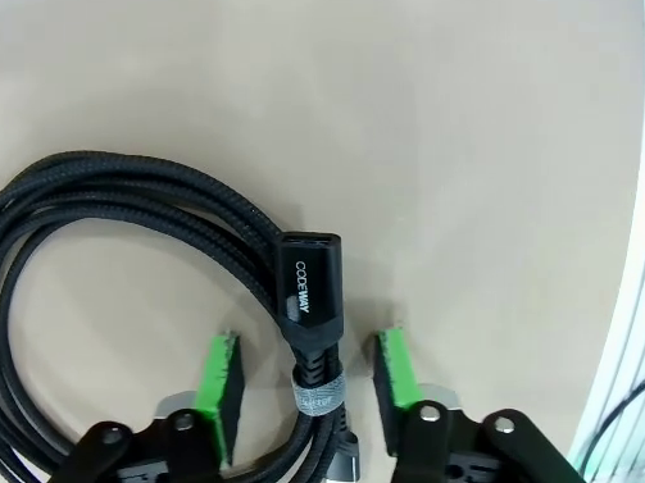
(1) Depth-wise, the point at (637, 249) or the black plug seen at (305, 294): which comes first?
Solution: the black plug seen at (305, 294)
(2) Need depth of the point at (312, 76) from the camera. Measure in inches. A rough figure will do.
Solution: approx. 5 inches
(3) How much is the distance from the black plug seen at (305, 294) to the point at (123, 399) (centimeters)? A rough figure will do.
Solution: approx. 9 centimeters
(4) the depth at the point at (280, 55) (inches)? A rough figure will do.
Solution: approx. 5 inches
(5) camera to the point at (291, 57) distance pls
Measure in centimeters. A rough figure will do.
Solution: approx. 13 centimeters
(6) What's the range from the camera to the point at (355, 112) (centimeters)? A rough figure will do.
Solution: approx. 13 centimeters
